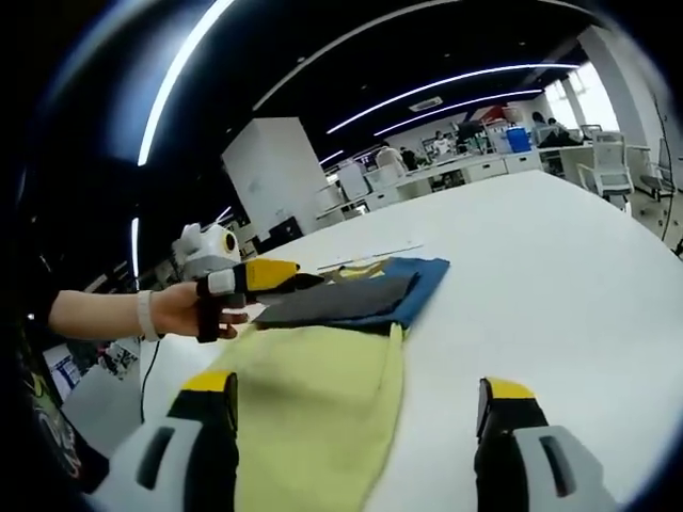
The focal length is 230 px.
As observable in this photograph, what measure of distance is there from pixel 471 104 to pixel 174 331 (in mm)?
7133

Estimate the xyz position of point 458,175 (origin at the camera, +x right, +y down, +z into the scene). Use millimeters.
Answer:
(2180, -2036, 4054)

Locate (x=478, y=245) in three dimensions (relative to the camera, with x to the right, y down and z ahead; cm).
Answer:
(20.0, -4.3, 32.2)

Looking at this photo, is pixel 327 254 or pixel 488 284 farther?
pixel 327 254

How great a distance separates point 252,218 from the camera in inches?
122.08

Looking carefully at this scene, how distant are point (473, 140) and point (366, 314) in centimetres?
609.7

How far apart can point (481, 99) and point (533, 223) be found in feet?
21.842

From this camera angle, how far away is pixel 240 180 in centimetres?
287.6

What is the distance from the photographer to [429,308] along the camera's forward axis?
24.4 centimetres

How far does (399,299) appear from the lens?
0.879ft

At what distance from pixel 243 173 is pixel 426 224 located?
3186mm

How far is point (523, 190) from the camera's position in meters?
0.475

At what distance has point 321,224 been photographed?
3.014 meters

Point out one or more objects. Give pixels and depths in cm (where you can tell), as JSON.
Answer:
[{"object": "garment", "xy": [320, 384], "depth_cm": 20.2}, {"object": "dark panel", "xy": [331, 302], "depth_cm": 35.1}, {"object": "table", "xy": [555, 267]}]

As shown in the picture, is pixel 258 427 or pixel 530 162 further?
pixel 530 162

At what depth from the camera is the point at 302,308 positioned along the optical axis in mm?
370

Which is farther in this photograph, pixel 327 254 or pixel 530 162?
pixel 530 162

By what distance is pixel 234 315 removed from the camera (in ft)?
0.853
